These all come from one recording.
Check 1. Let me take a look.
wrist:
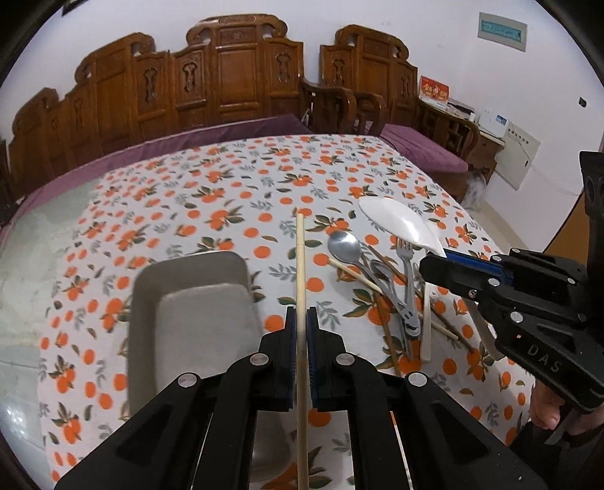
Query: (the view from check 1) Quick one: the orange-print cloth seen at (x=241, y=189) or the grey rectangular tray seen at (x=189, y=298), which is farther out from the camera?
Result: orange-print cloth
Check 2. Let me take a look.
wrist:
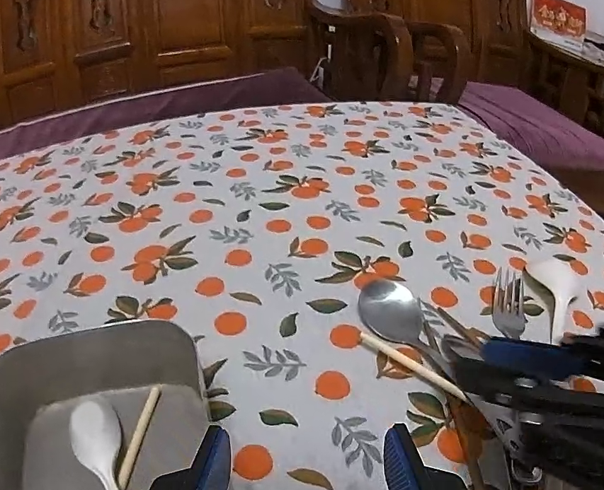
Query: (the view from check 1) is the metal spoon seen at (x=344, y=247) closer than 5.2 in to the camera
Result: no
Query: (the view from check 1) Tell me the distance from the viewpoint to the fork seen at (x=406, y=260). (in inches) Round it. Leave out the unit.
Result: 12
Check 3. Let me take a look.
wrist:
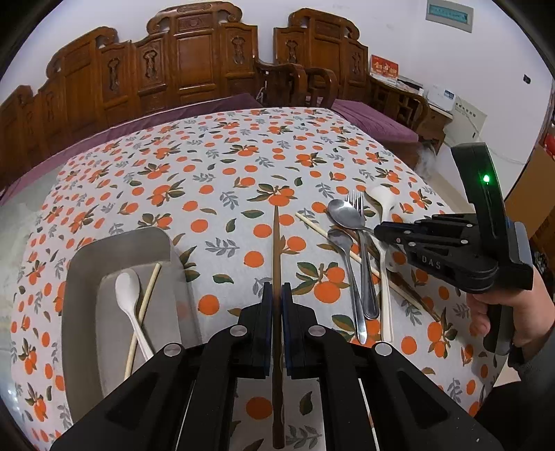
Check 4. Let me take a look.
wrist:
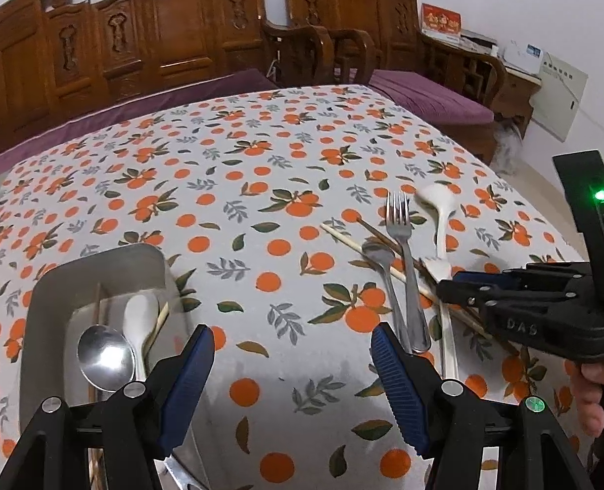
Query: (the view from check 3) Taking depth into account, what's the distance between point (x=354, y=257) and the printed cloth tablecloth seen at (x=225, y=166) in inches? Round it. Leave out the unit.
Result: 10
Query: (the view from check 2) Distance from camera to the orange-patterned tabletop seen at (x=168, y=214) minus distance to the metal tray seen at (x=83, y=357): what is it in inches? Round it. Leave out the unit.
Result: 7
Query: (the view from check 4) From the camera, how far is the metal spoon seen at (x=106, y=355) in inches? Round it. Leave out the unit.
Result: 7
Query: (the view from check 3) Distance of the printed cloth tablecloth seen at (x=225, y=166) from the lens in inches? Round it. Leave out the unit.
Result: 13
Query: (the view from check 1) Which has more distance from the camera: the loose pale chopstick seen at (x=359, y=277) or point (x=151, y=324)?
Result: loose pale chopstick seen at (x=359, y=277)
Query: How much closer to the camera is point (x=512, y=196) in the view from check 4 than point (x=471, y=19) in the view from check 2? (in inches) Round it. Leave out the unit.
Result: 36
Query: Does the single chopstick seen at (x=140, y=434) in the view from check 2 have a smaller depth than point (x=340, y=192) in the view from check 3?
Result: yes
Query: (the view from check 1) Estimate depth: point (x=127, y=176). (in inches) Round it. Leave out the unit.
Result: 17
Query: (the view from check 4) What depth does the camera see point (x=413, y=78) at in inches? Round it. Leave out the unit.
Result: 46
